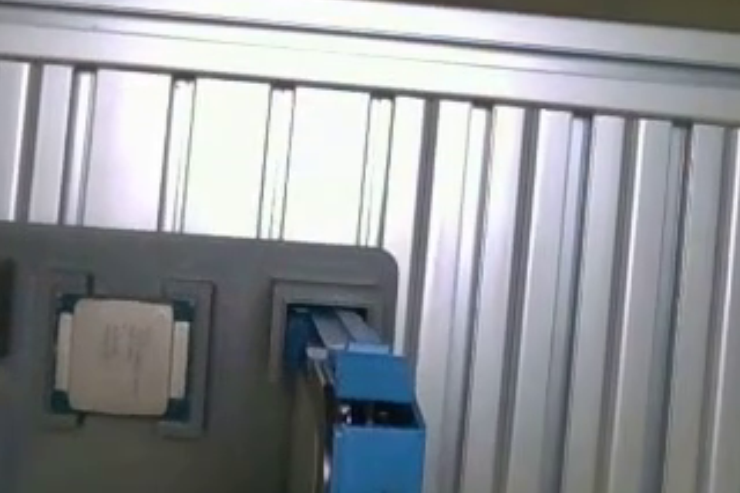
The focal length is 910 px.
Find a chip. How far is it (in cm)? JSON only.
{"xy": [119, 355], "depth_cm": 33.4}
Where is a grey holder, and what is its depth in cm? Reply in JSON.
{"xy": [10, 267], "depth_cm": 34.9}
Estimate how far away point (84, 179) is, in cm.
35.9
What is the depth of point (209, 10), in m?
0.360
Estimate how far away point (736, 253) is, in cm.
35.9
